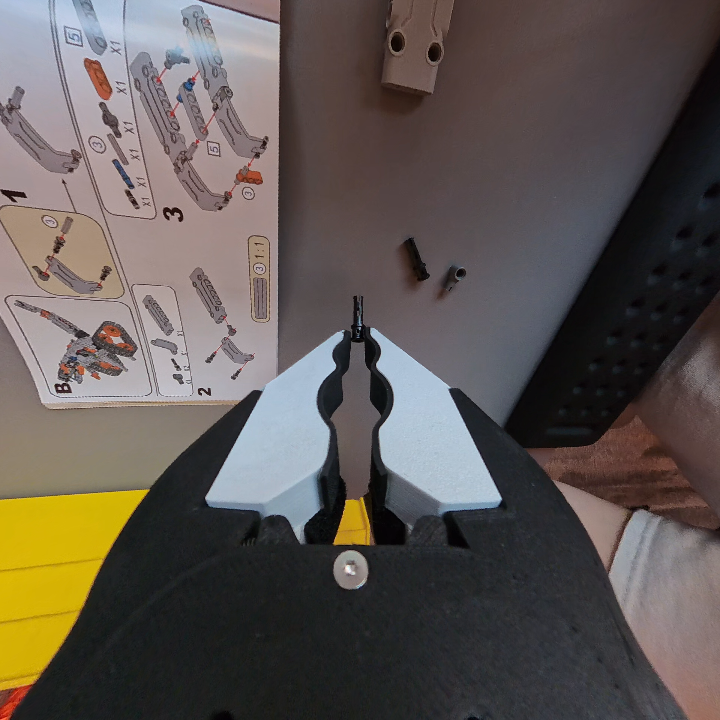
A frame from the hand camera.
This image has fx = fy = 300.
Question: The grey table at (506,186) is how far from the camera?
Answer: 16.2 centimeters.

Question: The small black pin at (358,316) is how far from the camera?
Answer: 14.8 centimeters.

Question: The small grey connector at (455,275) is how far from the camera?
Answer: 17.5 centimeters.

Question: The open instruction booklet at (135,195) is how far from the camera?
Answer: 12.1 centimeters.

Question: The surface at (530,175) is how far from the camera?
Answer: 16.2 centimeters.

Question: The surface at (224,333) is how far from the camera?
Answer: 16.9 centimeters.

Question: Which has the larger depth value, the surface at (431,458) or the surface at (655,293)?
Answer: The surface at (655,293).

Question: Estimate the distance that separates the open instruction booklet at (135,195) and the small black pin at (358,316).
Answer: 10.3 centimeters.

